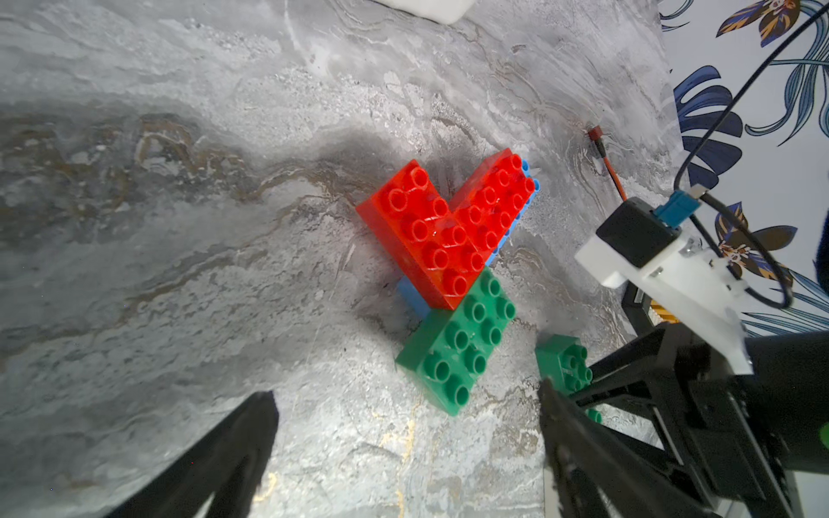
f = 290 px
Give the lateral move that would center the gripper on the green brick at pixel (444, 357). [centimeters] Use signs: + is right.
Answer: 1.7
After going 5 cm forward, am I still short of the green brick at pixel (444, 357)? Reply YES or NO.
Answer: NO
